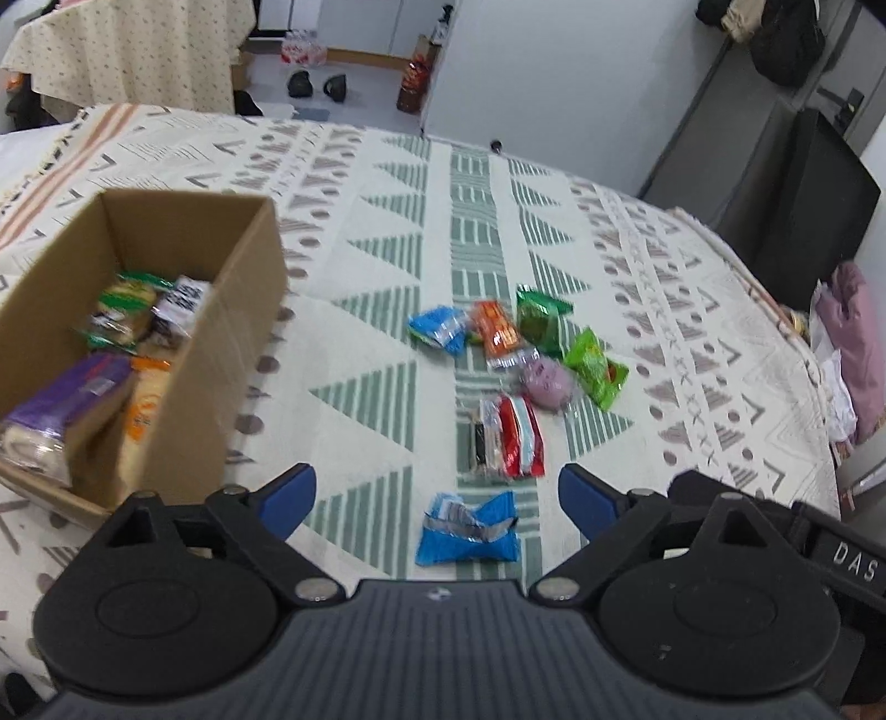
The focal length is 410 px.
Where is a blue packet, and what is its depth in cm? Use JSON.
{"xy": [457, 533], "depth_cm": 21.6}
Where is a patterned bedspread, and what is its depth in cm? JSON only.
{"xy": [392, 226], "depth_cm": 39.1}
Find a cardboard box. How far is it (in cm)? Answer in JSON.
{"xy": [204, 236], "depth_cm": 23.3}
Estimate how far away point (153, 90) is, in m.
0.51
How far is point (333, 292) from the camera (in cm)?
31.7
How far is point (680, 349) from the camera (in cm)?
39.1
